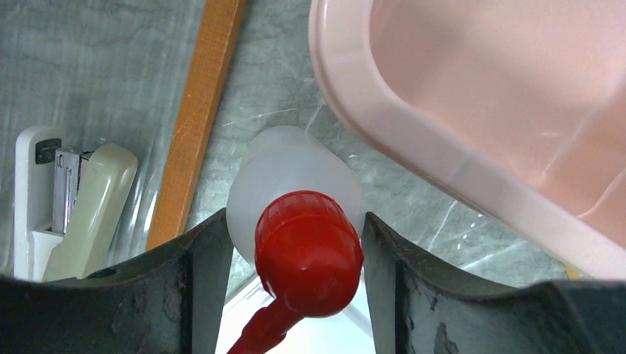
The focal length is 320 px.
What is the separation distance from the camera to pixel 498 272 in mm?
253

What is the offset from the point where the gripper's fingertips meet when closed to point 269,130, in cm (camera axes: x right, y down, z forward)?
(-2.3, -5.0, 6.5)

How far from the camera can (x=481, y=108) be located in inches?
8.50

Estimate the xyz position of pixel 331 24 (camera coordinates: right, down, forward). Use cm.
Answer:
(0.4, -3.4, 7.0)

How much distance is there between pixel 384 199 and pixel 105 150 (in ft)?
0.605

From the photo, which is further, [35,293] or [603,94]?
[603,94]

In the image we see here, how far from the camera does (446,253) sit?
248mm

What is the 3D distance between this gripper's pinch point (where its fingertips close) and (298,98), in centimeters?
9.8

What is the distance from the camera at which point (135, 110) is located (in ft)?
0.699

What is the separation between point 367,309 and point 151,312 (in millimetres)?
205

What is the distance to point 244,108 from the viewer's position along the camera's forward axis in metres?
0.216

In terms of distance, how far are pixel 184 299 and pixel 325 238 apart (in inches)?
1.69

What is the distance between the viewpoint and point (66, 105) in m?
0.211

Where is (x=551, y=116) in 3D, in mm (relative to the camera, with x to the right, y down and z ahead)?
(165, -43, 218)

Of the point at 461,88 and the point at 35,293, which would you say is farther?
the point at 461,88

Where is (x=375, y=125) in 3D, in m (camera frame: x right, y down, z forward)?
(0.015, -0.013, 0.076)

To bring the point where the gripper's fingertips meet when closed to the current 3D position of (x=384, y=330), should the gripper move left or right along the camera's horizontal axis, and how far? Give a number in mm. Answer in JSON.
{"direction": "right", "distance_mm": 30}

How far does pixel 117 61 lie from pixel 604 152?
1.056 ft

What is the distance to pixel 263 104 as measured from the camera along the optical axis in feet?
0.708

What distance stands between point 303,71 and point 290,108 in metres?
0.026

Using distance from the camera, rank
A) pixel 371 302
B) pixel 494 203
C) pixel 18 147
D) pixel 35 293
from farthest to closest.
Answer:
pixel 18 147 → pixel 371 302 → pixel 494 203 → pixel 35 293

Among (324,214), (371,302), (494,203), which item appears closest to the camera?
(494,203)

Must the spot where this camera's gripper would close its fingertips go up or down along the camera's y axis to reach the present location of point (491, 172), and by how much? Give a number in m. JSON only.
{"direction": "up", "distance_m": 0.019}

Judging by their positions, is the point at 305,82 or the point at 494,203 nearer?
the point at 494,203

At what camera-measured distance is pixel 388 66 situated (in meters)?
0.205

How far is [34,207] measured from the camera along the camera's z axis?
0.184 metres

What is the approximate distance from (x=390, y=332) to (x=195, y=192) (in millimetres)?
177
